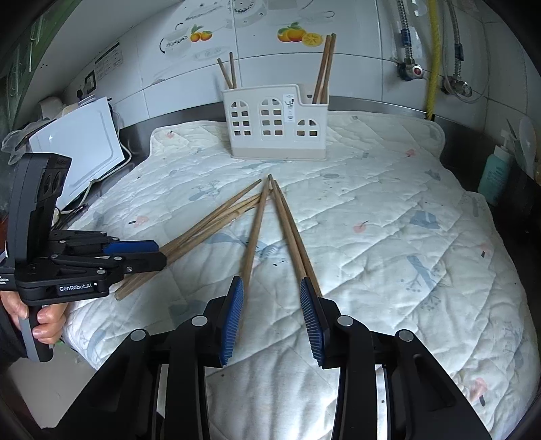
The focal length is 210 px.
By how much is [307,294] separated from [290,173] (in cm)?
25.2

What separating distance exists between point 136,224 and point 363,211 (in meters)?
0.308

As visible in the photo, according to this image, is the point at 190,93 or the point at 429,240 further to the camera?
the point at 190,93

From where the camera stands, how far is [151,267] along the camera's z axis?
6.59 inches

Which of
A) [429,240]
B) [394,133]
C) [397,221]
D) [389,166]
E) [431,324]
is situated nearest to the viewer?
[431,324]

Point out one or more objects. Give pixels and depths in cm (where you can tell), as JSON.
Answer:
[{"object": "white board", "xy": [81, 149]}, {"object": "holder", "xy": [276, 124], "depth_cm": 33.3}]

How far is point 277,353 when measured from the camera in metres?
0.125

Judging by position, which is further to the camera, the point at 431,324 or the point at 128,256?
the point at 128,256

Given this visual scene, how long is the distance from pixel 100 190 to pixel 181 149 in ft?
0.935

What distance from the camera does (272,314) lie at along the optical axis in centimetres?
15.0

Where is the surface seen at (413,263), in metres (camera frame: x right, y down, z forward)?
(0.139, 0.032, 0.165)

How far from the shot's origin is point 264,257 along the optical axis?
0.195 metres

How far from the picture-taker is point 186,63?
38.5 cm

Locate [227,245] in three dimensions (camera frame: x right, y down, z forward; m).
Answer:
(-0.044, 0.016, 0.211)

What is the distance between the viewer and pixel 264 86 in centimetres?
29.0

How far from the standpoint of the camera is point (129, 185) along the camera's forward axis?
14.69 inches

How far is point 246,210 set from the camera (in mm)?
256

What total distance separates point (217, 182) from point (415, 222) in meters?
0.292
